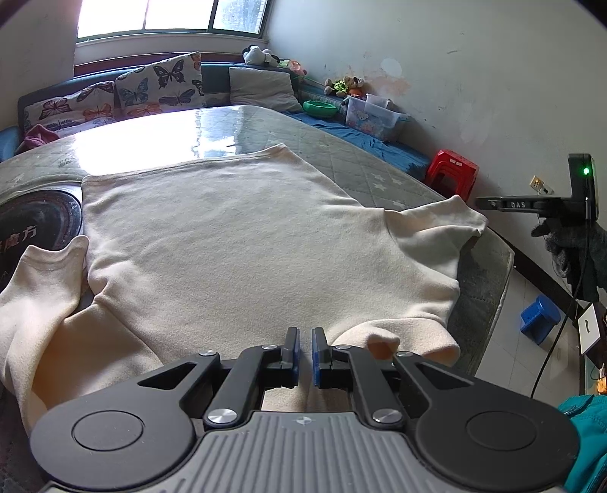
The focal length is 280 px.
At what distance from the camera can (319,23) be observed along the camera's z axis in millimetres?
1928

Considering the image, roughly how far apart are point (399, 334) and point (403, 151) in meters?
1.946

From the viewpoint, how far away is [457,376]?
75 mm

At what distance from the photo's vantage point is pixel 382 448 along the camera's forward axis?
5.0cm

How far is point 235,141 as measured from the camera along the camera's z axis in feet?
1.384

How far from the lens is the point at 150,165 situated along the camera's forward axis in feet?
1.027

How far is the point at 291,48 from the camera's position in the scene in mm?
2260

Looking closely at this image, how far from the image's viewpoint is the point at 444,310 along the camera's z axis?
20.0 cm

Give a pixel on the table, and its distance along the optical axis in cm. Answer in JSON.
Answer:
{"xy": [379, 178], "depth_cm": 42.8}

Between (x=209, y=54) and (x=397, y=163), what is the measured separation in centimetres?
181.7

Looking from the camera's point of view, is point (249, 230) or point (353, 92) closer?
point (249, 230)

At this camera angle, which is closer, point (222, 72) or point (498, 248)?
point (498, 248)

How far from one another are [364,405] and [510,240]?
2235 mm

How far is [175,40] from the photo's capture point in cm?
174.8

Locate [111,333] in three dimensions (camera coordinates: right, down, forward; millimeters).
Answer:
(-111, 38, 131)

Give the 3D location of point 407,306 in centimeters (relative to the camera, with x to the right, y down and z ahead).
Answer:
(8.0, 3.1, 20.9)

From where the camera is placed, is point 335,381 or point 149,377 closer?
point 149,377

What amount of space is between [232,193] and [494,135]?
2.019m
